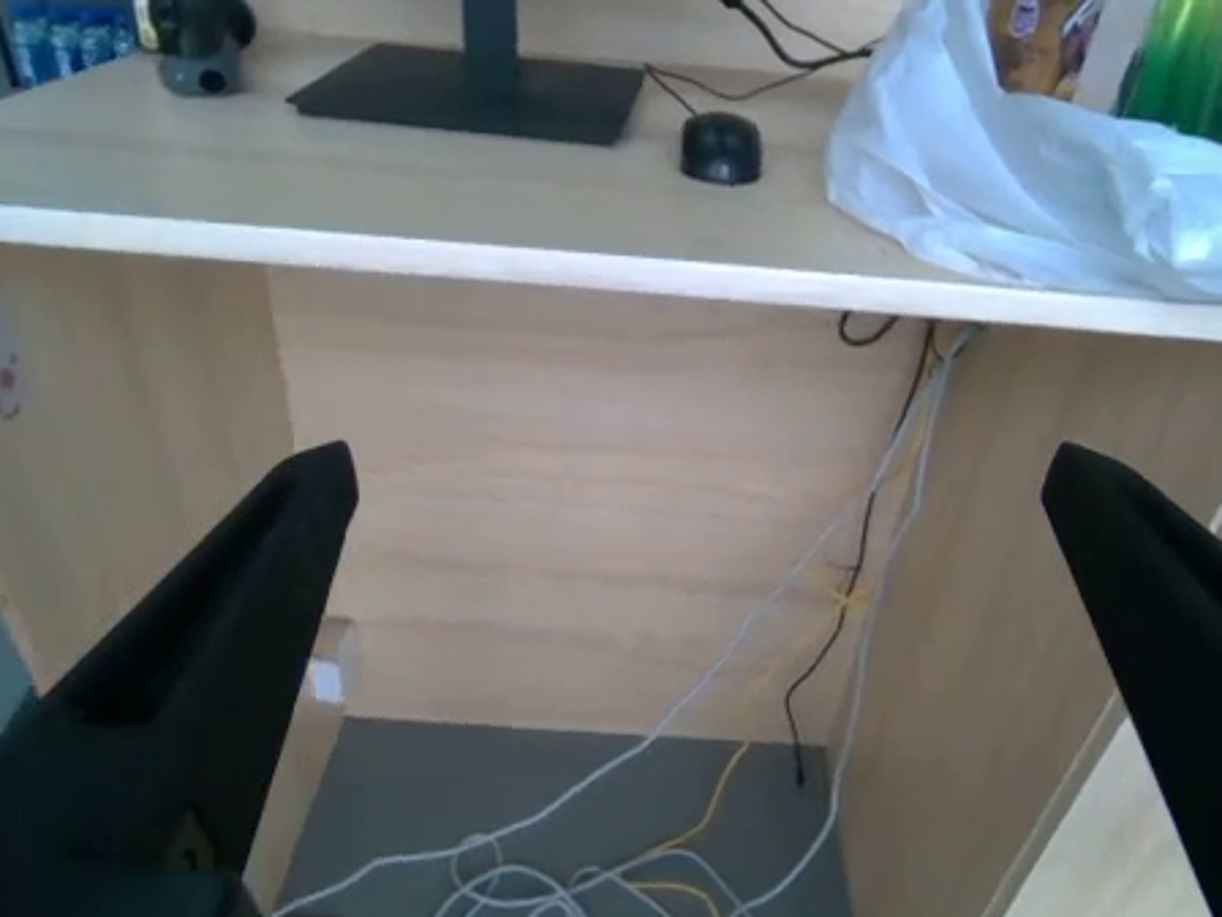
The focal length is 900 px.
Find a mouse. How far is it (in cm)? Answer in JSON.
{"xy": [725, 137], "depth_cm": 55.3}
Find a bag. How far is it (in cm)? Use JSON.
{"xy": [1032, 191], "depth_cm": 43.0}
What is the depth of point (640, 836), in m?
1.229
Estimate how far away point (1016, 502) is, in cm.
79.8
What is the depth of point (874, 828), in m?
1.118
